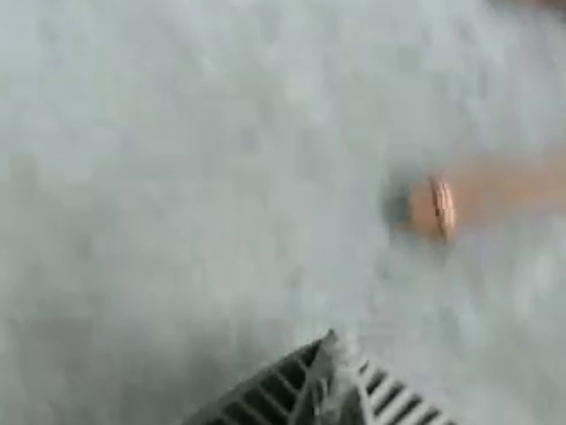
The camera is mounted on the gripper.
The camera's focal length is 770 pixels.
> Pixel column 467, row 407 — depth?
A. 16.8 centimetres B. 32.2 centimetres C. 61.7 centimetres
A.
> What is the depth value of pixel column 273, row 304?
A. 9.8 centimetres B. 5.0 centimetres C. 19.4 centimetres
C.
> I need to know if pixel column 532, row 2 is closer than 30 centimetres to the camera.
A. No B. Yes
B.
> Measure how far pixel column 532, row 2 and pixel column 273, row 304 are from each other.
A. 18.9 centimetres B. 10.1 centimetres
B.
